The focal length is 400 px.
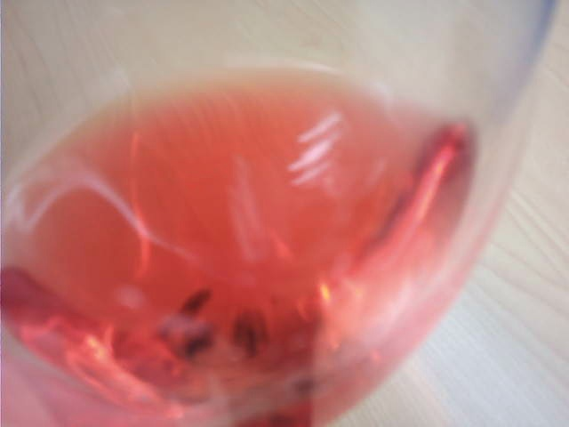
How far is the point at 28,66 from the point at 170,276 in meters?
0.229

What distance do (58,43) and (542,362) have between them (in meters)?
0.405

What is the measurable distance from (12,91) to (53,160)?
85 millimetres

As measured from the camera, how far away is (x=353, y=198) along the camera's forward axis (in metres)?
0.252

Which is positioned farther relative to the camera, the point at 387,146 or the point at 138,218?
the point at 387,146

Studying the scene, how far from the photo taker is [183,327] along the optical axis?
0.202m

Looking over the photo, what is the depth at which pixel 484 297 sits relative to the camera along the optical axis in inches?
8.51

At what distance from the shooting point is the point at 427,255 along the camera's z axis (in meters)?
0.228

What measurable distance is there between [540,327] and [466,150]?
122 millimetres

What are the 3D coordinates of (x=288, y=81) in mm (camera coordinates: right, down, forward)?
(-1, -102, 315)

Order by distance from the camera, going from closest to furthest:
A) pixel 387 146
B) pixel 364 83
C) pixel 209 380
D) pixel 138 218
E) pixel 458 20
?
pixel 209 380, pixel 138 218, pixel 387 146, pixel 364 83, pixel 458 20

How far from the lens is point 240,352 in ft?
0.639

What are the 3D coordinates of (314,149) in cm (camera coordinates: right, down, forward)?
(1.7, -4.3, 27.6)

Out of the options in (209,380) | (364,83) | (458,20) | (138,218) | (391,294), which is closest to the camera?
(209,380)

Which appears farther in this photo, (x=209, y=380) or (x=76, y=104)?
(x=76, y=104)

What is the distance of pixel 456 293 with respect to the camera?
8.54 inches

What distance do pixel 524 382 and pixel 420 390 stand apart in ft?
0.167

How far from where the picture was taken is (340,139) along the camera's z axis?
28.2 centimetres

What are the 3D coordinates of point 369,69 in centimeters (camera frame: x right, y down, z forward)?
(6.4, -11.5, 32.7)

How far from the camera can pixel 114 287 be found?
0.215 m

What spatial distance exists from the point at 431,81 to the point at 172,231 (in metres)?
0.230

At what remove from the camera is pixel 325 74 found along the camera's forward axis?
1.056 feet

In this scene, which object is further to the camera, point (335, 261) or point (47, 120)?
point (47, 120)
